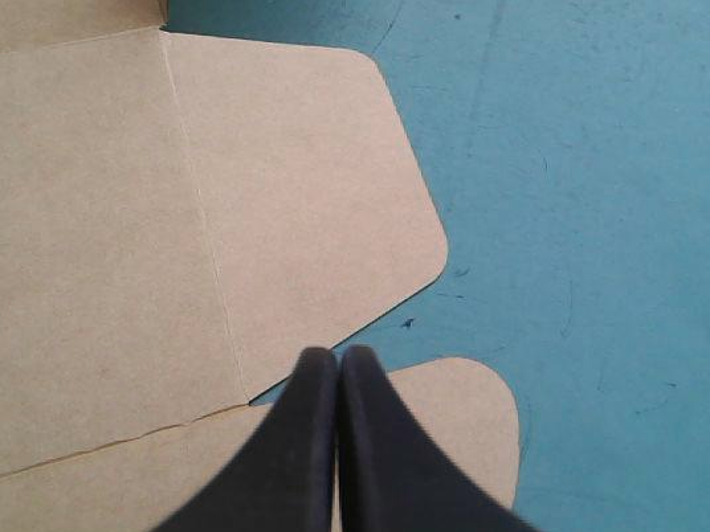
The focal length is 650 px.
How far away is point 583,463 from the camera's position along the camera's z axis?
249 mm

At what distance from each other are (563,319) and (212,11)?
23.6 cm

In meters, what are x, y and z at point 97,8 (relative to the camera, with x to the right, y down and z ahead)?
(-0.136, -0.136, 0.334)

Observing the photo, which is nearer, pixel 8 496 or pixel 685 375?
pixel 8 496

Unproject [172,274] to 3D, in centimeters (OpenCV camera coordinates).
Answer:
(-7.5, 0.4, 26.7)

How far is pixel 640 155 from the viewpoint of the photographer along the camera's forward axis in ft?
1.039

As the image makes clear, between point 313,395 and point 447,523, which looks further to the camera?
point 313,395

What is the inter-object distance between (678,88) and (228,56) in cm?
23.1

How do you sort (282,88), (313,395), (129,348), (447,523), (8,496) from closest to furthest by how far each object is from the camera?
(447,523) < (313,395) < (8,496) < (129,348) < (282,88)

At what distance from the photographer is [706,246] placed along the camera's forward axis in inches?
11.66

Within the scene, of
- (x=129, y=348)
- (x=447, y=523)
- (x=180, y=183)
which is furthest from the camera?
(x=180, y=183)

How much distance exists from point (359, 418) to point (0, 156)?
0.259 m

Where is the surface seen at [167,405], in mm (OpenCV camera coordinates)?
(-69, 51, 243)

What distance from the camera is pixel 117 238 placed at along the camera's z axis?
0.272 metres

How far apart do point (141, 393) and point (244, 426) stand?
0.040 m

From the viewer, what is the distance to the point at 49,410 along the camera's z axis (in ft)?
0.781

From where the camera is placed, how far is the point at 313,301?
0.267 meters

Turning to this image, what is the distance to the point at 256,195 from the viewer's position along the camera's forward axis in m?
0.288

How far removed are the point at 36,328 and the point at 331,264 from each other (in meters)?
0.118

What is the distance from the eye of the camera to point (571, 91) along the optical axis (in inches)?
13.11

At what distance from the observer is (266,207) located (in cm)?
28.5

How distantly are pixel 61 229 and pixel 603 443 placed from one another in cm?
23.0

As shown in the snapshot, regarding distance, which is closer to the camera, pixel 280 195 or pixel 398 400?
pixel 398 400
